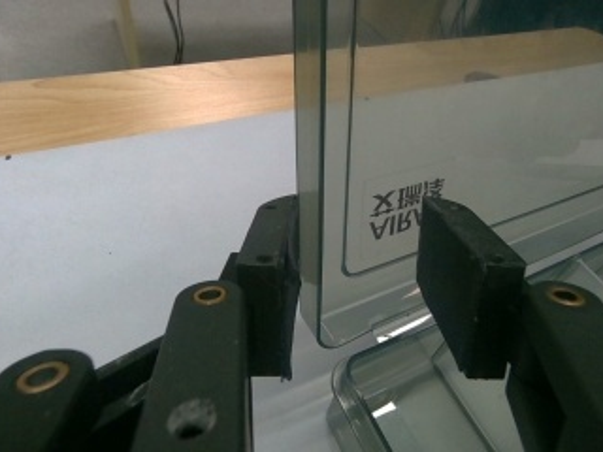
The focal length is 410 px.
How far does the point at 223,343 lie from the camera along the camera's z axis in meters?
0.061

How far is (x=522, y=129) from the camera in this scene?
120 millimetres

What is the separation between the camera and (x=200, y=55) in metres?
1.534

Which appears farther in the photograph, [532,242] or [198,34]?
[198,34]

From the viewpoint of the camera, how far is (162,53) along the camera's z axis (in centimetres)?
142.4

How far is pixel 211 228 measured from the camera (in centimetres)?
18.4

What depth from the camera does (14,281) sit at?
0.512ft

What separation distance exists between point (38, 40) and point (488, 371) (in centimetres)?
199.2

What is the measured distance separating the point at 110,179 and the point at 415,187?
0.152 metres

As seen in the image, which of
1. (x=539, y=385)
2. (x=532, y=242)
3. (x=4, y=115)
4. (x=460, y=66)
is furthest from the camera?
(x=4, y=115)

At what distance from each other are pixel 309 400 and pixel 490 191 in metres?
0.092

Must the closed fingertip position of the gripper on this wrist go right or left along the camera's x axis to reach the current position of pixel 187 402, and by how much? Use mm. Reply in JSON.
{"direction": "left", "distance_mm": 29}

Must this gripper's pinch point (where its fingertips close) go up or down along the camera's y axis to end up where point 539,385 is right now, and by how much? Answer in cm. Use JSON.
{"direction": "down", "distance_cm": 2.4}

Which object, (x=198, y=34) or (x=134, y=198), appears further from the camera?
(x=198, y=34)

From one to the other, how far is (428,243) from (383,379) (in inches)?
2.98

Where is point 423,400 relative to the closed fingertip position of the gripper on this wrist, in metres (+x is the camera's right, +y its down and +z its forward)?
(0.029, 0.060, 0.032)

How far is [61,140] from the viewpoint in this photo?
0.240 meters

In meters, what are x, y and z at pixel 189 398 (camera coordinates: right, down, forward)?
(-0.014, 0.022, 0.052)

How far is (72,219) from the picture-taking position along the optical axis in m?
0.178

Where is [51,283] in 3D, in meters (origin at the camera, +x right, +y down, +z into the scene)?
(-0.094, 0.022, 0.157)

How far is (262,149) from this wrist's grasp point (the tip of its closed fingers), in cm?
12.6

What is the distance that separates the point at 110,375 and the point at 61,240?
0.417 ft

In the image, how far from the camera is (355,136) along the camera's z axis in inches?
3.42

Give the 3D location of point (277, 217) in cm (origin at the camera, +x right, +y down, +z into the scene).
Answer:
(-0.5, -0.2, 9.6)

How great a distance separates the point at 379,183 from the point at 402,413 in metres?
0.089

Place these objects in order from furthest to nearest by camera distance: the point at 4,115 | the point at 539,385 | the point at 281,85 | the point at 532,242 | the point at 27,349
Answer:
the point at 281,85 → the point at 4,115 → the point at 532,242 → the point at 27,349 → the point at 539,385

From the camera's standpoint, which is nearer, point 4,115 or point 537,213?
point 537,213
